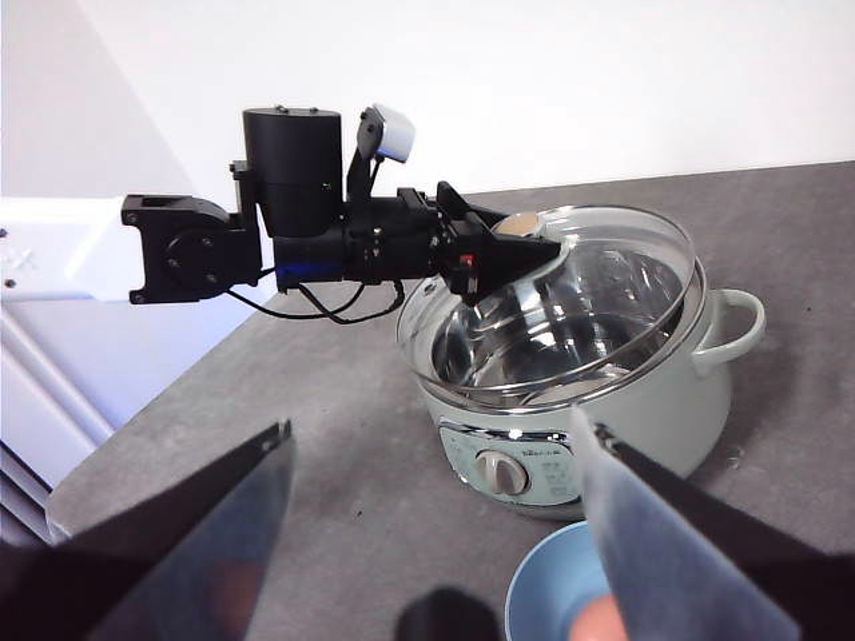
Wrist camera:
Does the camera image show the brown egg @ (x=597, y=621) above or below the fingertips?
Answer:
In the camera image, the brown egg @ (x=597, y=621) is below the fingertips.
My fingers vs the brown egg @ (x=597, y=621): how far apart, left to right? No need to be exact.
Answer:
About 10 cm right.
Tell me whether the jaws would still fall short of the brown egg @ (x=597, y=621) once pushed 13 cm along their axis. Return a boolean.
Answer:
True
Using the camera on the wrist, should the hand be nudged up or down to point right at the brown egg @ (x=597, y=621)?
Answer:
Move down in the image.
